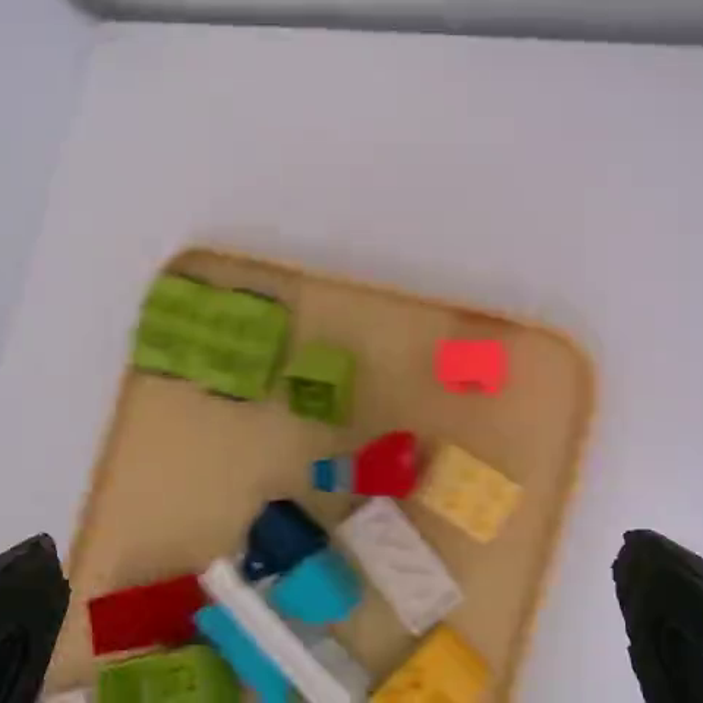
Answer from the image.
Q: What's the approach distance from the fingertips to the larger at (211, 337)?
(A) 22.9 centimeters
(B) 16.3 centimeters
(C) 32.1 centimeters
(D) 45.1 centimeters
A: (A) 22.9 centimeters
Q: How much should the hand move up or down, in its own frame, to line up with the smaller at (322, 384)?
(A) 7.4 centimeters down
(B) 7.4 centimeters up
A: (A) 7.4 centimeters down
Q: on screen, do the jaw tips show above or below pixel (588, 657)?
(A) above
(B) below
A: (A) above
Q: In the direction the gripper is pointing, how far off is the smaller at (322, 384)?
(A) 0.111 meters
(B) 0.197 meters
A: (B) 0.197 meters
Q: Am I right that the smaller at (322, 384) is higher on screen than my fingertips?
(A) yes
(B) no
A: (A) yes
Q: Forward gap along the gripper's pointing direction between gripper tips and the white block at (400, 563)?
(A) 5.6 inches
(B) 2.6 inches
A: (A) 5.6 inches
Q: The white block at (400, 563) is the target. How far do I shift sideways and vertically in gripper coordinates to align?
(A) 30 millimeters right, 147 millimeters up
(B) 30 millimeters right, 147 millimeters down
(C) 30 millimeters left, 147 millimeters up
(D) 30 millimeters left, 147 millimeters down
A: (B) 30 millimeters right, 147 millimeters down
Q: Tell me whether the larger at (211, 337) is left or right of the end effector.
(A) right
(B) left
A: (B) left
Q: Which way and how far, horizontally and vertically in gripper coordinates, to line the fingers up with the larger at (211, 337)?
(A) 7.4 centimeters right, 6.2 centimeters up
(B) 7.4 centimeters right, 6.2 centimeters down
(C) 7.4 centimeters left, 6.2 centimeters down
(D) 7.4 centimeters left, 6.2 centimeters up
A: (C) 7.4 centimeters left, 6.2 centimeters down
